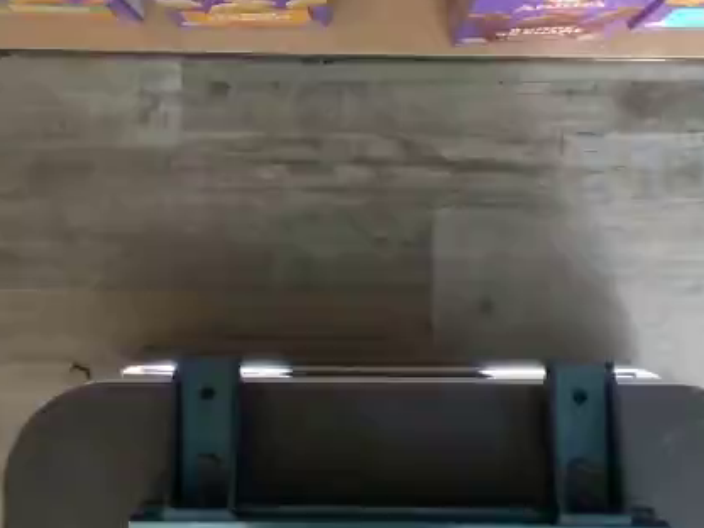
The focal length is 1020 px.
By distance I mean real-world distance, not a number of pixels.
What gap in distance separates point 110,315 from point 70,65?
25.2 cm

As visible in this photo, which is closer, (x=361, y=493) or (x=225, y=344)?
(x=361, y=493)

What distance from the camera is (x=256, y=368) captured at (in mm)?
696

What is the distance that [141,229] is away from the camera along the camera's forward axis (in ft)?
3.300

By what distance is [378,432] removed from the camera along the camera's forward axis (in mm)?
674

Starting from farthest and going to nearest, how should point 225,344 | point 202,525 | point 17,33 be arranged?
point 225,344
point 17,33
point 202,525

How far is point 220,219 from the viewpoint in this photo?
1.005m

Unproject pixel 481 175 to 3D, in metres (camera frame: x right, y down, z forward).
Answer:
(0.127, -0.087, 1.001)

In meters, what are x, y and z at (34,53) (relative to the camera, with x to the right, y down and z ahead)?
(-0.313, -0.207, 0.993)

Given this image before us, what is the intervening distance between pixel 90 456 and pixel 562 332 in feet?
1.680

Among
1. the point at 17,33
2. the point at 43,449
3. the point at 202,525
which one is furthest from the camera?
the point at 17,33

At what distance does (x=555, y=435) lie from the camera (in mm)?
656

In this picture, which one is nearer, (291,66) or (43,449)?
(43,449)

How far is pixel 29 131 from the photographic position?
1002mm

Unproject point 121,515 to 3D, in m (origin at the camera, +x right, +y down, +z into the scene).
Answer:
(-0.149, 0.161, 0.660)

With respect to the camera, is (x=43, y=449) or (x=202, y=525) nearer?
(x=202, y=525)

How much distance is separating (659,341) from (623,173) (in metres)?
0.166

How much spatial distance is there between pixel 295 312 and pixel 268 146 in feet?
0.546

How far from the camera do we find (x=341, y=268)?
100.6 cm

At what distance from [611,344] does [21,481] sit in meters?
0.582

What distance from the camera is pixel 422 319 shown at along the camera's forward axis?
1.006m

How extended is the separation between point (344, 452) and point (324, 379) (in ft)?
0.161

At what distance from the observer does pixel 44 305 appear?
100.8 cm
